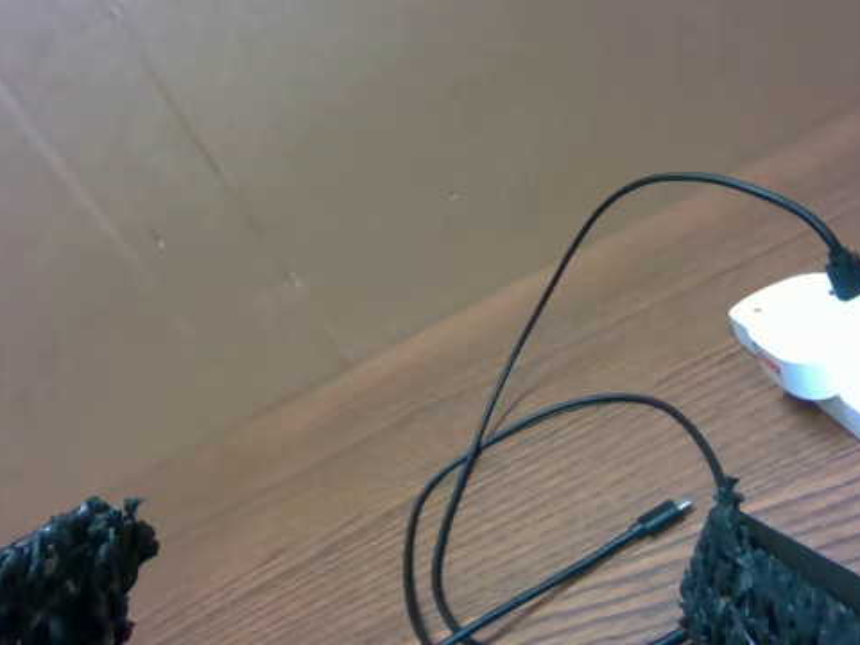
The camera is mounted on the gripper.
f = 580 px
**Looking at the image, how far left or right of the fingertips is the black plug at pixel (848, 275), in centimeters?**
Estimate: 19.9 cm to the right.

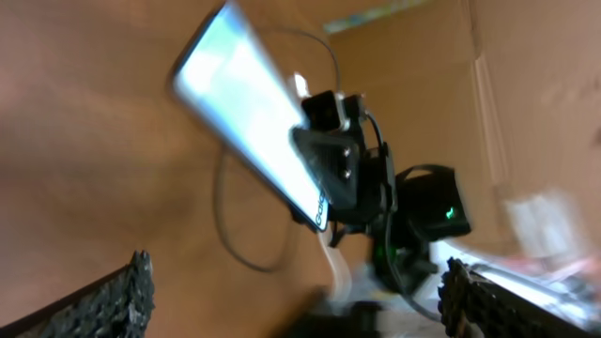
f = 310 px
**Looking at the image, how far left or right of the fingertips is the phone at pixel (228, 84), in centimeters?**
Estimate: 4.0 cm to the left.

